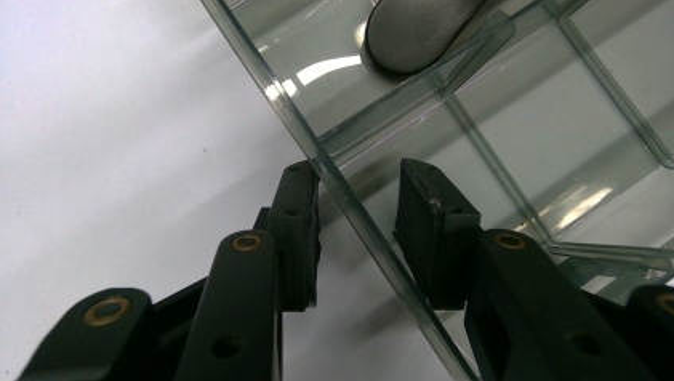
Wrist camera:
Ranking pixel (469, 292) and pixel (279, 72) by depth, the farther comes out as pixel (279, 72).
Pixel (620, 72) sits 5 inches from the camera.
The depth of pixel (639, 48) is 5 inches.
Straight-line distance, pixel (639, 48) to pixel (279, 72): 5 inches.
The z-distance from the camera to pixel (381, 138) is 4 inches.
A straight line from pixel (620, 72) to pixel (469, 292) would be 4 inches long.
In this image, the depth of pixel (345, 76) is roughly 5 inches.
